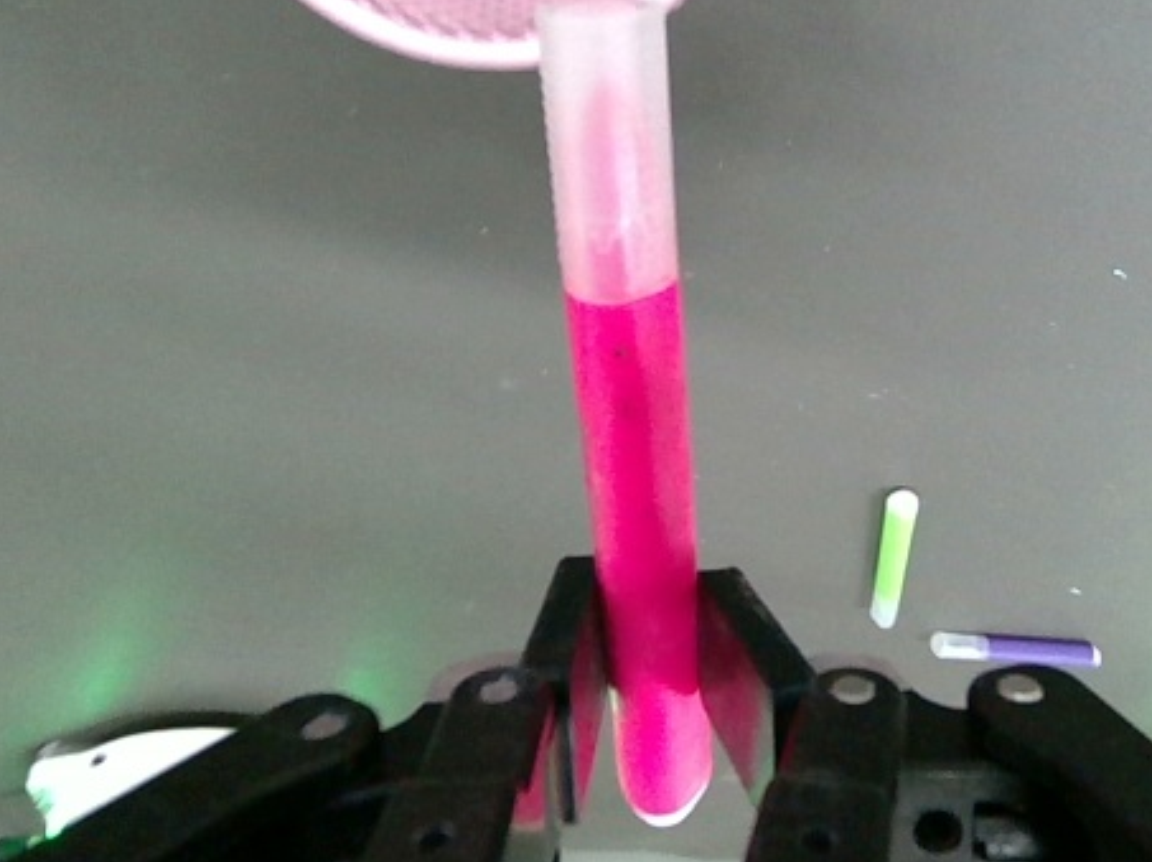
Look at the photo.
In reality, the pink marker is 0.014 metres wide.
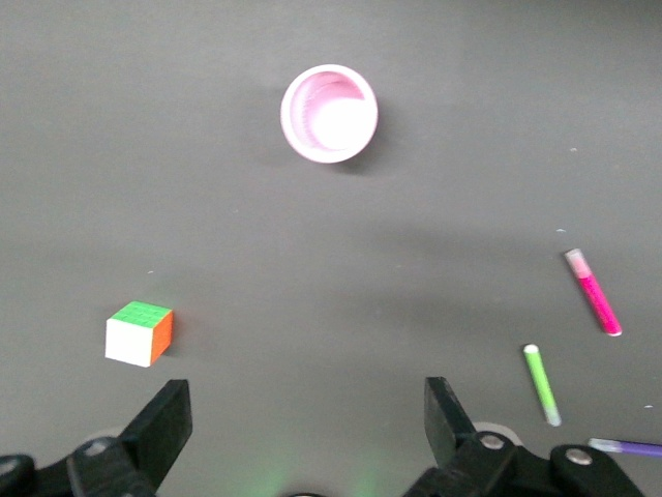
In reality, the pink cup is 0.092 metres wide.
